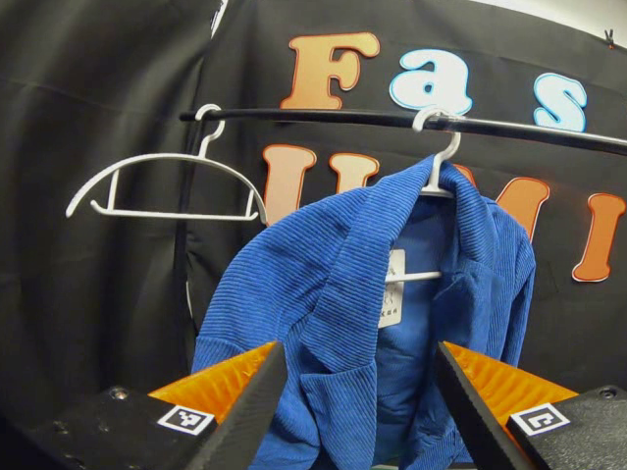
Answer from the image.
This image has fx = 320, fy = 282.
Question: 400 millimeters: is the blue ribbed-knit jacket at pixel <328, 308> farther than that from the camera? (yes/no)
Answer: No

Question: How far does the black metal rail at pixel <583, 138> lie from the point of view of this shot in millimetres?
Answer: Approximately 198 millimeters

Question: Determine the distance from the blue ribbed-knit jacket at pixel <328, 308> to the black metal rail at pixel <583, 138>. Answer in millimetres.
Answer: Approximately 296 millimeters

